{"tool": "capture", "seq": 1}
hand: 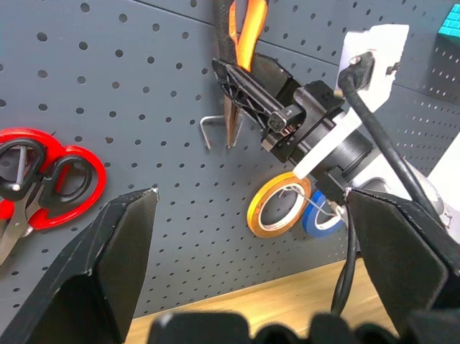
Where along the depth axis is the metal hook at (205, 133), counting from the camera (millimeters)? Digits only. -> 297
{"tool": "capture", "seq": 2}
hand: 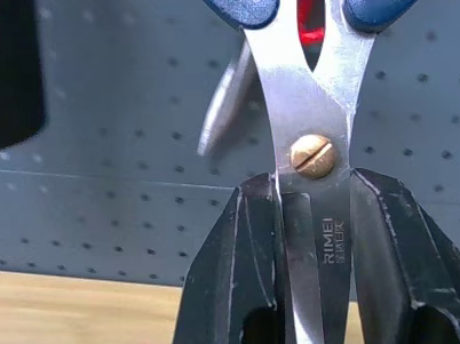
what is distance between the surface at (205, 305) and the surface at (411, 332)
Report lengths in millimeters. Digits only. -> 30
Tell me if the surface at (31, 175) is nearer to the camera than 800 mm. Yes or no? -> Yes
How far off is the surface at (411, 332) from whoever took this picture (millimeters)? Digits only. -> 64
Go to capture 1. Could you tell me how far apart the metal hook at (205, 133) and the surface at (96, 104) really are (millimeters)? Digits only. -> 108
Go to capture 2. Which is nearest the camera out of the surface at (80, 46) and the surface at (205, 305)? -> surface at (205, 305)
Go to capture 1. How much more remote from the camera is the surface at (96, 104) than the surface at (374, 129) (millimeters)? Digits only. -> 84
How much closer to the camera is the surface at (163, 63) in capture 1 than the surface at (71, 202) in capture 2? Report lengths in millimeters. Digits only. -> 97
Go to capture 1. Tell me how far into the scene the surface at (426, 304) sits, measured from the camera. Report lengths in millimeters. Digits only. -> 66
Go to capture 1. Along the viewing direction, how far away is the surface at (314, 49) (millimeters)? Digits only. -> 307
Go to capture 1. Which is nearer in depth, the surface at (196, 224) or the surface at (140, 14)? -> surface at (140, 14)
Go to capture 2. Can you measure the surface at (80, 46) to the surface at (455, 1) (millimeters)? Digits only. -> 210
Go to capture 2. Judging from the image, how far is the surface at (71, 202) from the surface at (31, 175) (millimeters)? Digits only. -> 33
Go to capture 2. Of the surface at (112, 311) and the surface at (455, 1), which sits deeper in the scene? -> surface at (112, 311)
